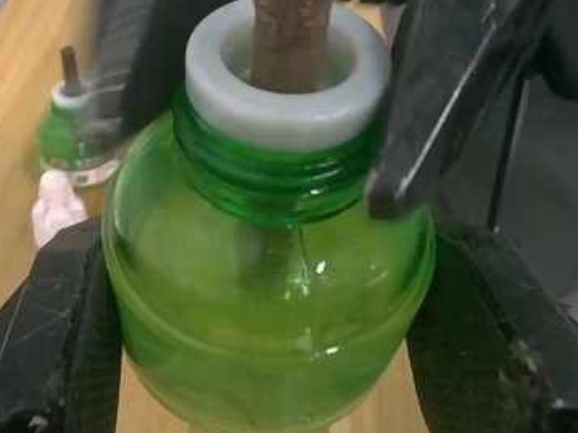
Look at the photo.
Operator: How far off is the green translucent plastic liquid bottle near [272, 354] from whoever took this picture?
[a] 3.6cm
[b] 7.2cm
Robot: b
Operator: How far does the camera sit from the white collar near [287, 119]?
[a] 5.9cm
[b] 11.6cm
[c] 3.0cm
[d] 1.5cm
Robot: a
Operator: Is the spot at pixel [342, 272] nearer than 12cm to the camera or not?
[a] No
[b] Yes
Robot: b
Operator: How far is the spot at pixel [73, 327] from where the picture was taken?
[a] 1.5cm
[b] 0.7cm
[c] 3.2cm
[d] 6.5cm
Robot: d
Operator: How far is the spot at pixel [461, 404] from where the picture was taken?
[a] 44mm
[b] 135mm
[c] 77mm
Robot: c
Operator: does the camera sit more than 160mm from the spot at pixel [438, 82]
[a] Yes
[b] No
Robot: b
